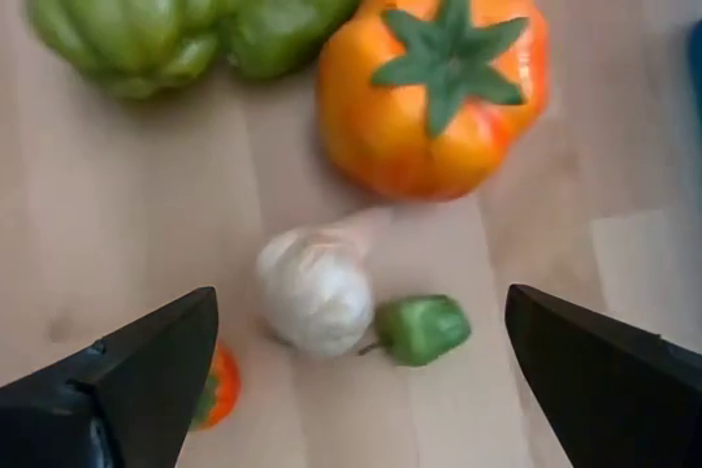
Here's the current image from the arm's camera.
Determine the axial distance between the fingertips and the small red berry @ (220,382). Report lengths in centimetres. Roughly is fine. 3 centimetres.
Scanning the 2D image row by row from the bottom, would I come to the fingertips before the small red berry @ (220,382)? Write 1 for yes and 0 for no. 0.
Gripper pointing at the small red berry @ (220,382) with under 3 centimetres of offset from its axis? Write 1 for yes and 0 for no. 0
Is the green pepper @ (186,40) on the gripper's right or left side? Left.
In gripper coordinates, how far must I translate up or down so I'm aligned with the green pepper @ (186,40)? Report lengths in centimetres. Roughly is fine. In the gripper frame, the vertical correction needed to align with the green pepper @ (186,40) is 7 centimetres up.
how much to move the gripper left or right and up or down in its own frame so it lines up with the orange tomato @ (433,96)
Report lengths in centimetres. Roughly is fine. Aligning the claw with the orange tomato @ (433,96) in the end effector's frame takes 2 centimetres to the right and 5 centimetres up.
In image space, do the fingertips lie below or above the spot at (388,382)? In the photo, the fingertips are above the spot at (388,382).
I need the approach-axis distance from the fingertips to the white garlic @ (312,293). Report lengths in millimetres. 25 millimetres.
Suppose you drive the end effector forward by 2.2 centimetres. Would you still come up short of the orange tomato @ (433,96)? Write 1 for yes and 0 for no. 1
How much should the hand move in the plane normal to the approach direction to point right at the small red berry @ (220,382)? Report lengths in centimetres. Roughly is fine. The gripper should go 5 centimetres to the left and 5 centimetres down.
